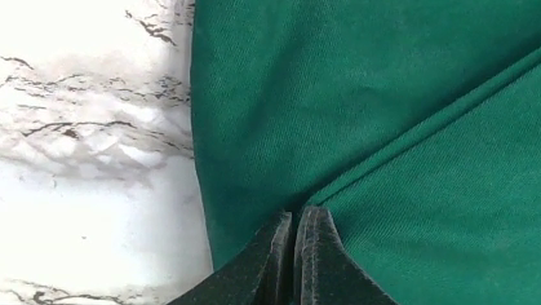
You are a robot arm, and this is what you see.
the dark green cloth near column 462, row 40 side-to-side offset from the gripper axis = 63 millimetres to the right
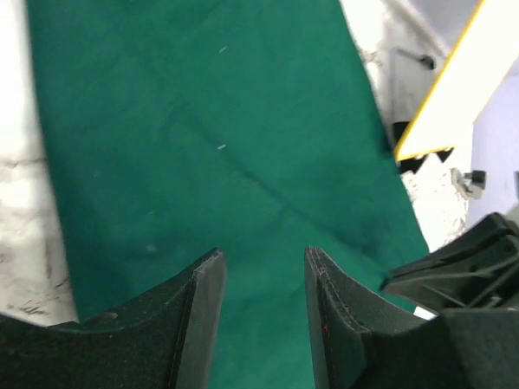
the dark green cloth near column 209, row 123 side-to-side offset from the gripper axis = 37 millimetres to the left
